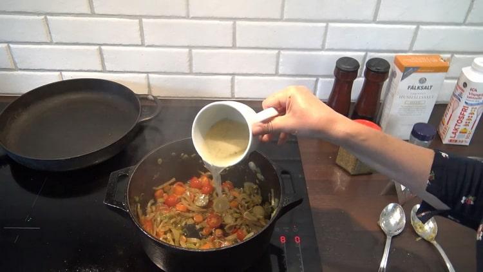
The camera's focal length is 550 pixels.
**Let me know the depth of the white measuring cup at <230, 114>. Tell me briefly.**
Close to 765 mm.

**I'm curious how long the red bottle cap at <368, 124> is. Tell me briefly.**
Looks like 46 mm.

**Can you estimate how wide the white measuring cup at <230, 114> actually is? Tell me briefly.**
Something like 87 mm.

**how far away is the red bottle cap at <368, 124> from the camera in this shot
Tell me briefly.**
Depth: 864 mm.

